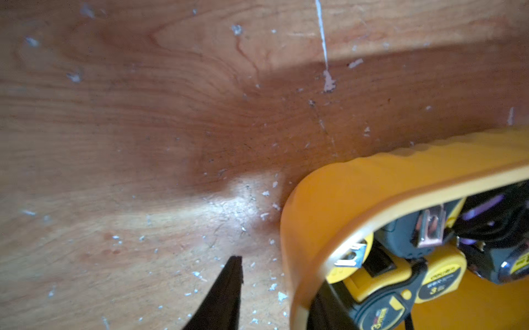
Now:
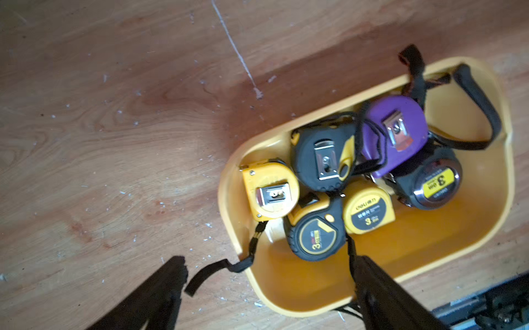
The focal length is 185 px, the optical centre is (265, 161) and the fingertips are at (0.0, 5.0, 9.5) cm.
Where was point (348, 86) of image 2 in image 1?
[447, 106]
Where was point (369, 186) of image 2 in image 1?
[454, 252]
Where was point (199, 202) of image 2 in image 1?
[188, 241]
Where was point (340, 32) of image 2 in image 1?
[470, 19]
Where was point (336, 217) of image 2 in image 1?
[413, 293]
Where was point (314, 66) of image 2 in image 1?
[419, 62]
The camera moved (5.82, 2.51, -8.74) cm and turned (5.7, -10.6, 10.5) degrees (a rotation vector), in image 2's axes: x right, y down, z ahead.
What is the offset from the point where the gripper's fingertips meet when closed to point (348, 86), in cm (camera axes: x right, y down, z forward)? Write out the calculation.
In image 1: (447, 106)
Lens distortion: small
With the camera's turn undone = (447, 106) rotated by (-5.7, 10.6, -10.5) degrees = (505, 74)
Disparity in x = 505 - 348 = 157 px
Pixels from centre = 505 - 265 = 240 px
Depth = (focal length · move right - pixels from centre · move ahead) / disparity = (185 · 5.82 - 240 · (-8.74)) / 157 = (1076.7 - (-2097.6)) / 157 = 3174.3 / 157 = 20.2 cm
Right of the camera ≈ 9.1 cm
Down from the camera ≈ -7.6 cm
Offset = (right, down, depth) - fingertips = (9.1, -7.6, 20.2) - (0.0, 5.0, 9.5) = (9.1, -12.6, 10.7) cm
Would the fingertips close on that exact spot? no
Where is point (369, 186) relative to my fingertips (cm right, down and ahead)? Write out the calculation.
In image 1: (454, 252)
Lens distortion: small
With the camera's turn undone = (454, 252) rotated by (-5.7, 10.6, -10.5) degrees = (579, 253)
Disparity in x = 579 - 369 = 210 px
Pixels from centre = 579 - 265 = 314 px
Depth = (focal length · move right - pixels from centre · move ahead) / disparity = (185 · 5.82 - 314 · (-8.74)) / 210 = (1076.7 - (-2744.36)) / 210 = 3821.06 / 210 = 18.2 cm
Right of the camera ≈ 10.1 cm
Down from the camera ≈ 2.3 cm
Offset = (right, down, depth) - fingertips = (10.1, 2.3, 18.2) - (0.0, 5.0, 9.5) = (10.1, -2.7, 8.7) cm
Would the fingertips close on that exact spot? no
